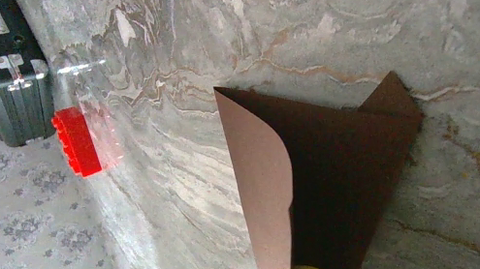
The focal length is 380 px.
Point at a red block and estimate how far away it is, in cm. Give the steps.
Pixel: (69, 122)
Endpoints: (64, 109), (90, 175)
Span in the image = sqrt((90 - 64)^2 + (175 - 109)^2) = 71 px
Real span ≈ 6.9 cm
Depth = focal length * real span / span in the image = 380 * 6.9 / 71 = 36.9 cm
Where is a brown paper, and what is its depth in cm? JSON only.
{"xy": [328, 161], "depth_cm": 10.4}
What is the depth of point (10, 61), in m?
0.381
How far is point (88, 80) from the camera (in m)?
0.291
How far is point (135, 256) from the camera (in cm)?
43.6
